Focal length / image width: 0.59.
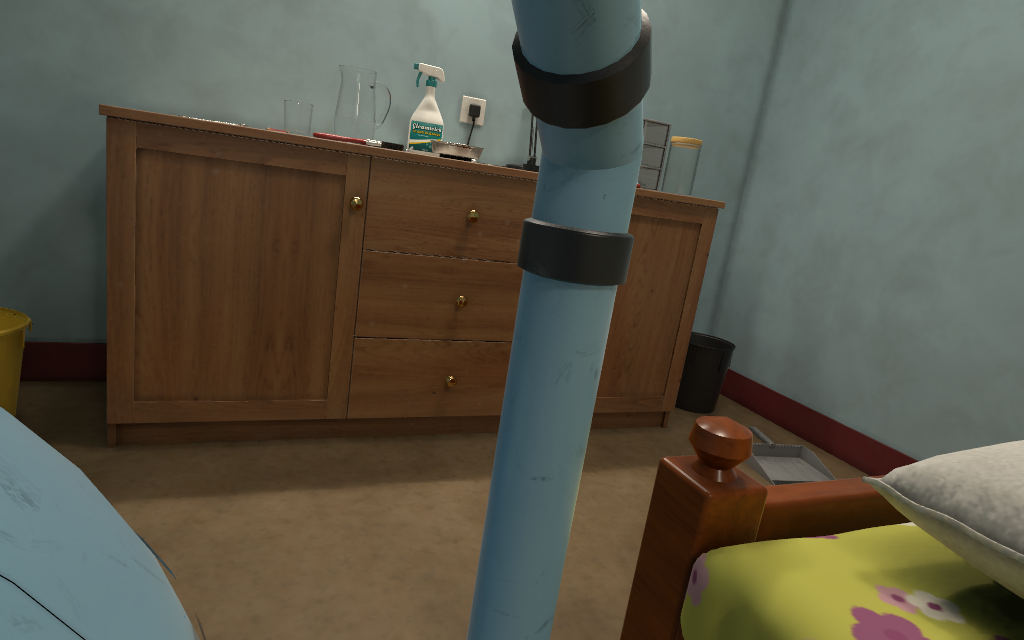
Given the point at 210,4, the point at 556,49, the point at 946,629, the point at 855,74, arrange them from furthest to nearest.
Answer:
the point at 855,74
the point at 210,4
the point at 946,629
the point at 556,49

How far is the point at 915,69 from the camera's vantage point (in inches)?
77.63

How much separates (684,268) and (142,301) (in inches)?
60.62

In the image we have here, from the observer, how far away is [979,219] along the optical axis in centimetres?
178.3

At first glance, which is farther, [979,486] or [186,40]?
[186,40]

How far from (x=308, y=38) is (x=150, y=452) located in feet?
4.063

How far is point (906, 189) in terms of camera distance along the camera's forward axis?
198.2 cm

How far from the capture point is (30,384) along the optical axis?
177.8cm

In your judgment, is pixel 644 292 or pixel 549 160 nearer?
pixel 549 160

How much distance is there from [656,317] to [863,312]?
721 millimetres

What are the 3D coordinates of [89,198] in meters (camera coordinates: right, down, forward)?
(-1.186, -0.341, 1.740)

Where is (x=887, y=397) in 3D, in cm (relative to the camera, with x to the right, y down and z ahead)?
(121.8, 25.1, 201.0)

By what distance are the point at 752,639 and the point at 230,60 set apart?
1.923 m

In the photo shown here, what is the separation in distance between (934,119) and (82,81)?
2469 mm

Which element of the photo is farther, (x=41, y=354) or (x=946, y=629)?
(x=41, y=354)

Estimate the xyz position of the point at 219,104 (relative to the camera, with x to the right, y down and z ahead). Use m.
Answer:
(-0.850, -0.626, 1.800)

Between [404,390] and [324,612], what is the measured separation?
2.403ft

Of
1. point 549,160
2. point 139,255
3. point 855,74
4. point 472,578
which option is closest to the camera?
point 549,160

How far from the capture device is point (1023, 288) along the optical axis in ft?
5.499

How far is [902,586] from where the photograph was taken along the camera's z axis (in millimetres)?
474

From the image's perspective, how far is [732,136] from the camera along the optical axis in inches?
99.38

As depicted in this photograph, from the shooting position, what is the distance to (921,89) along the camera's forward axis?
195.2 centimetres

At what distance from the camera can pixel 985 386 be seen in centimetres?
175.0
